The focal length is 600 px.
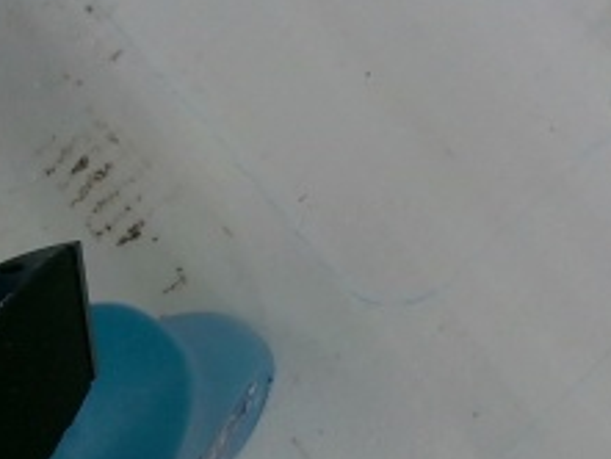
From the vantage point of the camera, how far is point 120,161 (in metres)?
0.303

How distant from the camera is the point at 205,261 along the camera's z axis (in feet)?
0.956

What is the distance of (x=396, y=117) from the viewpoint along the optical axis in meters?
0.298

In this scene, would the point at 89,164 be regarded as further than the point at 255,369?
Yes

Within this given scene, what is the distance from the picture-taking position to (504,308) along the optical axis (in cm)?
27.8

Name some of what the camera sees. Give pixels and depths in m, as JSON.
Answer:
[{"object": "bottle", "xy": [136, 435], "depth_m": 0.132}]

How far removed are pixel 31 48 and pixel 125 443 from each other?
0.259m

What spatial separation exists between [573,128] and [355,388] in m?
0.163

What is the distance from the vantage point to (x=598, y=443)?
26.5cm

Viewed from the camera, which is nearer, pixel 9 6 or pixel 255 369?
pixel 255 369

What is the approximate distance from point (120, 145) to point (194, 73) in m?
0.053

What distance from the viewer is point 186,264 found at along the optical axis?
0.292 meters

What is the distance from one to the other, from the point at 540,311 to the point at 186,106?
0.199 m

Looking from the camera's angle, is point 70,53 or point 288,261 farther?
point 70,53

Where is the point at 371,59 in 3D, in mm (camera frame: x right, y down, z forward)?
(34, -86, 304)

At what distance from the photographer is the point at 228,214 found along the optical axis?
0.967 feet

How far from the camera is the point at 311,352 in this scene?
28.1cm

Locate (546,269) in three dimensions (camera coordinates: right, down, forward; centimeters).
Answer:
(11.2, 1.9, 28.0)
